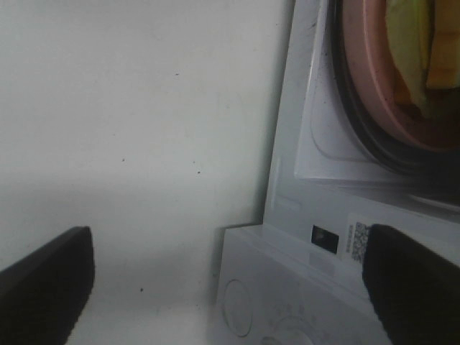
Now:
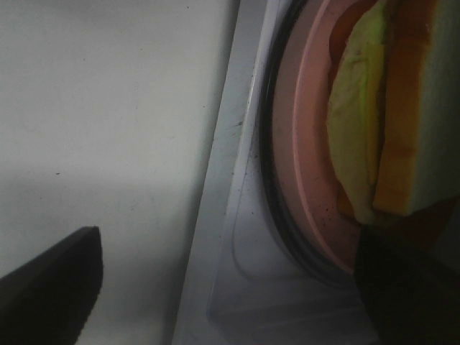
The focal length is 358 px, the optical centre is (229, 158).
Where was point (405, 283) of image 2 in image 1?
on the gripper
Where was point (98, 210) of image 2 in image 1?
[206, 104]
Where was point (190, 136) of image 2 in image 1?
[269, 47]
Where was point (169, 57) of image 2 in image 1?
out of view
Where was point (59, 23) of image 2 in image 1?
out of view
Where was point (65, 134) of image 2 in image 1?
[181, 40]
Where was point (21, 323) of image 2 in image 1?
on the gripper
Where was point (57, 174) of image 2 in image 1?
[178, 72]
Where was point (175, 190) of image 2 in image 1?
[260, 92]
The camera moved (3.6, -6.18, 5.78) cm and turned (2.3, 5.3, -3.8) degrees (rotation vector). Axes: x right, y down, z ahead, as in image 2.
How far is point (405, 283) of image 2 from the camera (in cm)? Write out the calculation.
Same point in image 1: it moves with the camera, so can't triangulate
Estimated depth ≈ 9.3 cm
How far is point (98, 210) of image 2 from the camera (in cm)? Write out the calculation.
Same point in image 1: (206, 104)
Lens distortion: small
Corrected for the turn = (206, 104) rotated by (-2.3, -5.3, 3.8) degrees = (176, 116)
Disparity in y = 116 − 210 = -94 px
Pixels from centre = 116 − 158 = -42 px
Depth = (focal length × move down − pixels from centre × move ahead) / disparity = (358 × (-6.18) − (-42) × 5.78) / (-94) = (-2212.44 − (-242.76)) / (-94) = -1969.68 / (-94) = 21.0 cm
